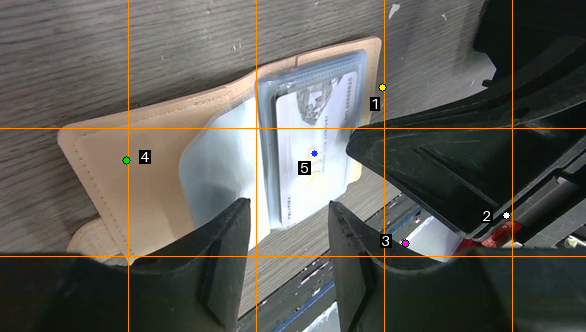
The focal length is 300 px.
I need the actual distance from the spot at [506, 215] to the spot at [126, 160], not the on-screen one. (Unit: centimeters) Looks like 17.1 centimetres.
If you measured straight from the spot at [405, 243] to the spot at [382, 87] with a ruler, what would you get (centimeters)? Close to 28.4 centimetres.
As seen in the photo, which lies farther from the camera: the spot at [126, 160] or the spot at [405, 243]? My answer is the spot at [405, 243].
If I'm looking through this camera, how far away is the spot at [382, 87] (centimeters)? I'd say 20.3 centimetres.
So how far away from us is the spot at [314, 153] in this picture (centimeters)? Somewhere near 17.0 centimetres.
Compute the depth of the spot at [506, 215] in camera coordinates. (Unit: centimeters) Depth: 14.2 centimetres.
